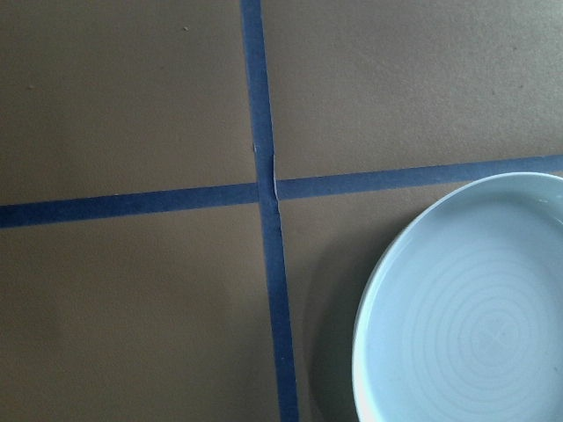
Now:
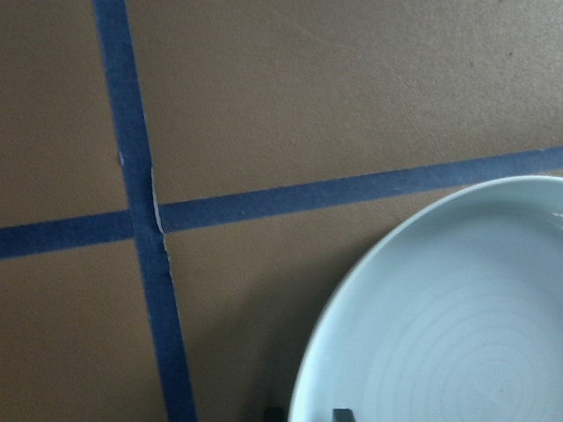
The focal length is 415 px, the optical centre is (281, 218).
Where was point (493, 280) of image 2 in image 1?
[504, 248]
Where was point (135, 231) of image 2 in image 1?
[260, 197]
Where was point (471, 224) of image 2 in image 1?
[490, 206]
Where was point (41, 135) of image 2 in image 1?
[205, 129]
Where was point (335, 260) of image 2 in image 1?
[392, 227]
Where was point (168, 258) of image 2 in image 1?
[280, 218]
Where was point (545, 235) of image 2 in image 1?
[544, 217]
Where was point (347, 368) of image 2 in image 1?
[399, 303]
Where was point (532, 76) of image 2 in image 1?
[537, 102]
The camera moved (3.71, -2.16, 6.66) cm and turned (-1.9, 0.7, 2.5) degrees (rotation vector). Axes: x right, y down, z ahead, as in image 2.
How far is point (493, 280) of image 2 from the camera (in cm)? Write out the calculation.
Same point in image 1: (504, 248)
Lens distortion: small
With the camera's turn undone = (504, 248) rotated by (1.9, -0.7, -2.5) degrees = (498, 224)
Disparity in y = 224 - 280 = -56 px
Pixels from centre = 224 - 218 = 6 px
Depth = (focal length × move down - pixels from centre × move ahead) / disparity = (415 × (-2.16) - 6 × 6.66) / (-56) = (-896.4 - 39.96) / (-56) = -936.36 / (-56) = 16.7 cm
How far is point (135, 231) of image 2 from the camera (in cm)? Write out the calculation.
Same point in image 1: (260, 197)
Lens distortion: small
With the camera's turn undone = (260, 197) rotated by (1.9, -0.7, -2.5) degrees = (254, 184)
Disparity in x = 254 - 135 = 119 px
Pixels from centre = 254 - 281 = -27 px
Depth = (focal length × move right - pixels from centre × move ahead) / disparity = (415 × 3.71 - (-27) × 6.66) / 119 = (1539.65 - (-179.82)) / 119 = 1719.47 / 119 = 14.4 cm
